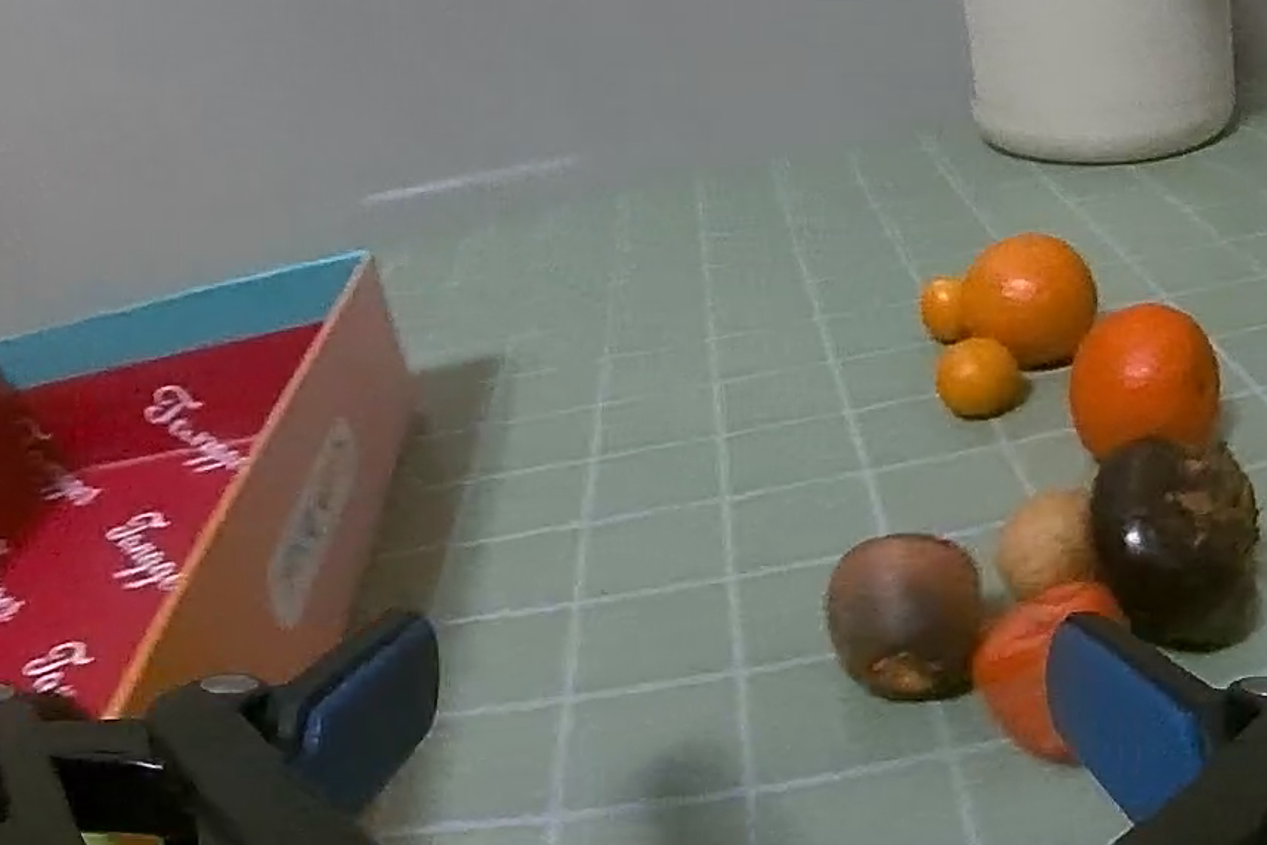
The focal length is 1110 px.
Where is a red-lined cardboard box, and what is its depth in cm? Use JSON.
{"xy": [331, 433], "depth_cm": 27.3}
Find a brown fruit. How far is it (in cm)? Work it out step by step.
Position in the image: (900, 610)
Edges: (906, 534), (906, 702)
Size in pixels = 702 − 534 = 168 px
Physical size ≈ 3.2 cm
Depth = focal length × physical size ÷ size in pixels = 1110 × 3.2 ÷ 168 = 21.1 cm
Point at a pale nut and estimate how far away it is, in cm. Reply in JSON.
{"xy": [1047, 545], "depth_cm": 20.8}
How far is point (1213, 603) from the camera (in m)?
0.186
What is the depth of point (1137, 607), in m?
0.189
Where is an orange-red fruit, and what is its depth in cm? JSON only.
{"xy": [1018, 652], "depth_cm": 18.7}
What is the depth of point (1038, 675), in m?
0.183
